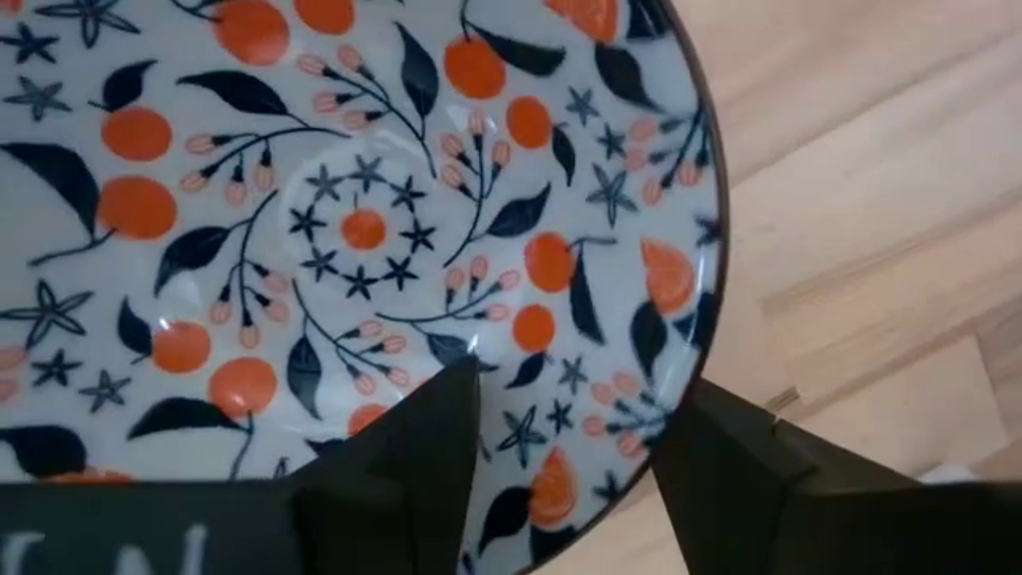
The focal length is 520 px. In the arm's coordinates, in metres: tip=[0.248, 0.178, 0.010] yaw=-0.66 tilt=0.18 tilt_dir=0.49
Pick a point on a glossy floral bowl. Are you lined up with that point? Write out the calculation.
Glossy floral bowl: pixel (345, 190)
Going straight down, the gripper lands at: (563, 382)
Gap right in the picture ≈ -0.047 m
Gap up in the picture ≈ 0.041 m
Picture right, in the arm's axes = (cos(yaw), sin(yaw)) = (cos(-0.66), sin(-0.66)) = (0.790, -0.613)
Picture up, in the arm's axes = (-sin(yaw), cos(yaw)) = (0.613, 0.790)
Move = gap right × picture right + gap up × picture up = -0.047 × (0.790, -0.613) + 0.041 × (0.613, 0.790) = (-0.012, 0.061) m
New position = tip + move = (0.248, 0.178) + (-0.012, 0.061) = (0.236, 0.239) m
Length of the move = √((-0.012)² + 0.061²) = 0.062 m
Lined up (within 0.02 m)? 0.062 ≥ 0.02, so no
